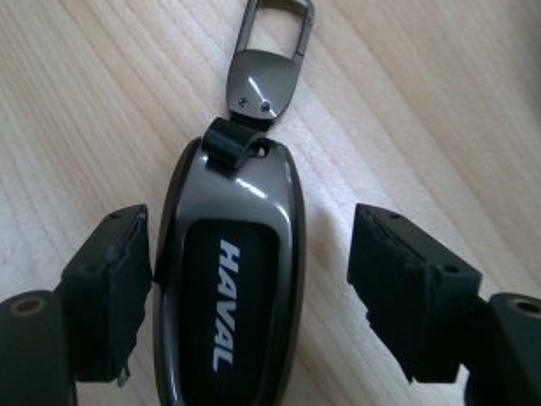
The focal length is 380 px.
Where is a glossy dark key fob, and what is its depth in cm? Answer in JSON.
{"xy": [230, 252], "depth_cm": 10.1}
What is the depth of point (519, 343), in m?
0.056
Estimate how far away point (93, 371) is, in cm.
6.9
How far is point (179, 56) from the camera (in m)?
0.123
